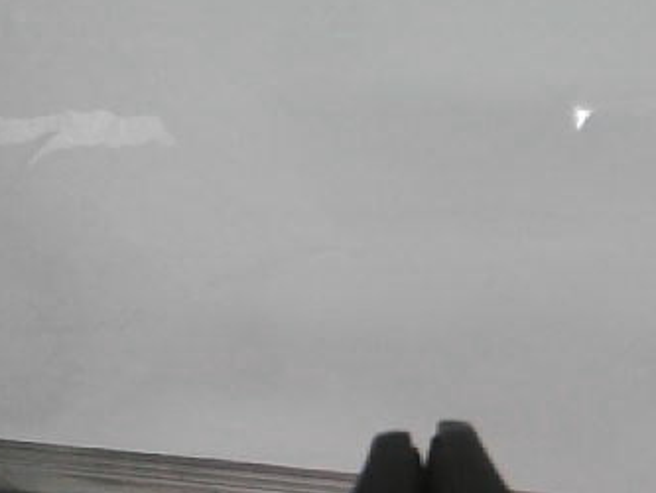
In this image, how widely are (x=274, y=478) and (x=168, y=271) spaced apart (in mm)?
78

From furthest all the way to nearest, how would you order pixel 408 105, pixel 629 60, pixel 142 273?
pixel 142 273 > pixel 408 105 > pixel 629 60

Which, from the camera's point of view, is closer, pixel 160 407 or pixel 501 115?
pixel 501 115

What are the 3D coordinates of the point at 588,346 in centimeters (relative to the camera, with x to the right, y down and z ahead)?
(7.9, 3.0, 28.7)

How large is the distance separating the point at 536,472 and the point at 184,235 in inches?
5.43

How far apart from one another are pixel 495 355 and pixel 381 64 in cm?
9.7

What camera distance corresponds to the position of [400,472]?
0.329 feet

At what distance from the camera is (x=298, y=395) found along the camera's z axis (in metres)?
0.322

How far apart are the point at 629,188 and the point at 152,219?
6.15 inches

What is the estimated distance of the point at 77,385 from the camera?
35.0 centimetres

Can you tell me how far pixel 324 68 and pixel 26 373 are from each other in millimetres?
155

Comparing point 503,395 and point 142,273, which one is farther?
point 142,273

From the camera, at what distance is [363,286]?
308 millimetres

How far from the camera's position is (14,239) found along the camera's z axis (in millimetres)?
350

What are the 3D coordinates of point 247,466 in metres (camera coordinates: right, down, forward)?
(-0.027, 0.074, 0.332)

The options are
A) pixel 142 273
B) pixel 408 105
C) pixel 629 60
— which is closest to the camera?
pixel 629 60

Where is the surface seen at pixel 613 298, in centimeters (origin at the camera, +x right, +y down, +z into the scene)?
(8.5, 1.6, 28.2)

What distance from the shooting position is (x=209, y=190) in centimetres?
32.1

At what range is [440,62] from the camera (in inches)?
11.34

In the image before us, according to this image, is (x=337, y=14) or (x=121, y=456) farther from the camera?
(x=121, y=456)

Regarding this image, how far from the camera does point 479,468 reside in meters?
0.100

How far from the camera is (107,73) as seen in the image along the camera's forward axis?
0.327 metres
